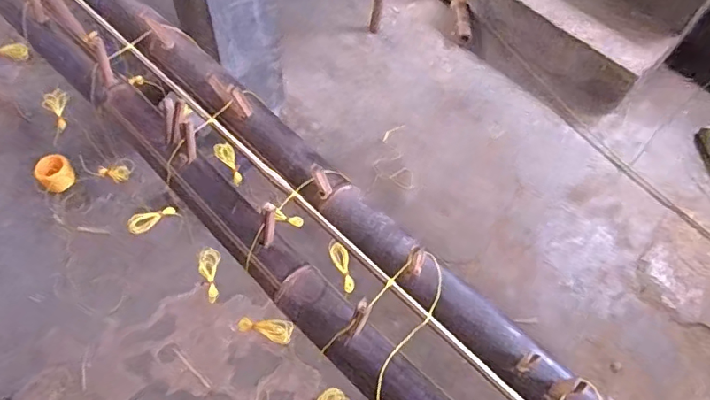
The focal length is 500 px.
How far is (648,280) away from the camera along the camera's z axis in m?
1.51

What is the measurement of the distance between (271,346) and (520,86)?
1.39 metres

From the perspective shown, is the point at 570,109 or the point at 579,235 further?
the point at 570,109

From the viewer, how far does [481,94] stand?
6.387ft

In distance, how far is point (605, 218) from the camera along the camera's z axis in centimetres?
162.0

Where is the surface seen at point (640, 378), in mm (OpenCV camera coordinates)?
(804, 503, 1415)

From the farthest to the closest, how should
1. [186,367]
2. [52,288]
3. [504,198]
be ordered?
[504,198] → [52,288] → [186,367]

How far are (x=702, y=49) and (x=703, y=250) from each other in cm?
82.3

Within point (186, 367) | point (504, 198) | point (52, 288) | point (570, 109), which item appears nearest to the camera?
point (186, 367)

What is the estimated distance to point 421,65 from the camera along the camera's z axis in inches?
79.48

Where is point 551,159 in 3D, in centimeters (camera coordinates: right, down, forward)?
(68.4, -14.0, 174.4)

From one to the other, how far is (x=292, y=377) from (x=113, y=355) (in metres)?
0.50

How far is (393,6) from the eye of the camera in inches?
82.69

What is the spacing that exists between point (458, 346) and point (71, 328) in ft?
4.32

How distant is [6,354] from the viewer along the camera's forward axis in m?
1.38

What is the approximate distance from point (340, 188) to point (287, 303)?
6.23 inches

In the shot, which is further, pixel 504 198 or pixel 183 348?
pixel 504 198

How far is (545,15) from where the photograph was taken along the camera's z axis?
1.84 meters

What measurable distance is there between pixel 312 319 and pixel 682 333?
4.675 ft

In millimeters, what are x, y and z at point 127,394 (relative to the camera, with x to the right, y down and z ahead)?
(-597, 509, 1314)

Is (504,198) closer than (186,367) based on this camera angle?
No

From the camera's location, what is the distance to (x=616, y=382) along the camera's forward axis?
4.632ft

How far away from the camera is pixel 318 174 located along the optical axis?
57.7 centimetres
